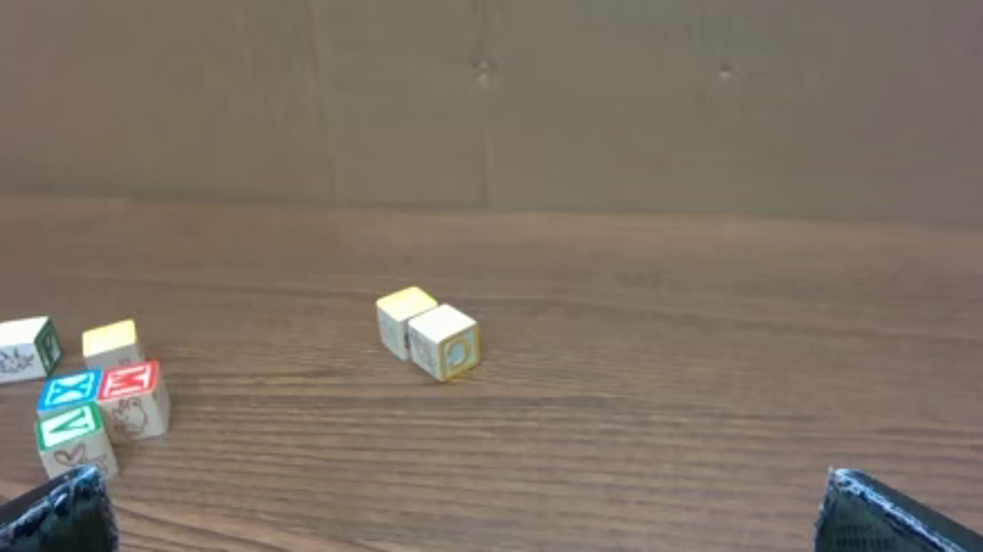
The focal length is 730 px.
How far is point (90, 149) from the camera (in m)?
0.77
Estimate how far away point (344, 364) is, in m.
0.45
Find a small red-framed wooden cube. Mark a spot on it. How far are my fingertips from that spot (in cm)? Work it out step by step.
Where the fingertips would meet: pixel (458, 508), depth ~ 9.5 cm
Small red-framed wooden cube: pixel (135, 405), depth ~ 39.1 cm
Forward = object depth - fingertip depth = 39.1 - 9.5 = 29.6 cm
Right of the fingertips ~ -17.5 cm
Down from the fingertips ~ 5.3 cm
Distance = sqrt(forward**2 + right**2 + down**2) = sqrt(29.6**2 + (-17.5)**2 + 5.3**2) = 34.8 cm
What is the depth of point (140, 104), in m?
0.72
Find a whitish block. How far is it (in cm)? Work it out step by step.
Pixel: (445, 333)
Edges: (444, 306), (444, 380)
Span in the image = 380 - 306 = 74 px
Physical span ~ 4.4 cm
Depth = focal length * physical span / span in the image = 730 * 4.4 / 74 = 43.4 cm
